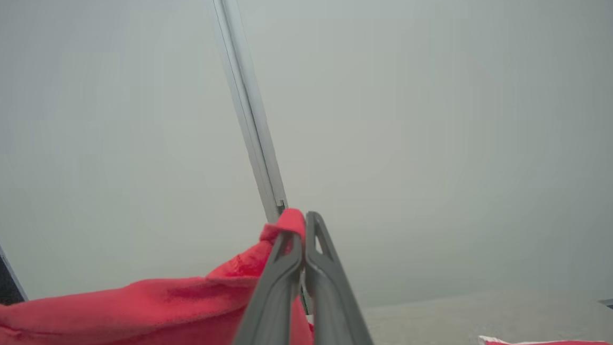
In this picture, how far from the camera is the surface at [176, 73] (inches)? 27.0 in
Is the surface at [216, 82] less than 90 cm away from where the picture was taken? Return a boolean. true
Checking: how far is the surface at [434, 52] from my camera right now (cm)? 60.1 cm
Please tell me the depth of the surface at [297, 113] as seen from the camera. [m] 0.655 m
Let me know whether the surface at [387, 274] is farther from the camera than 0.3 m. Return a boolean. true
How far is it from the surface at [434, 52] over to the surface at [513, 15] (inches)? 6.7 in
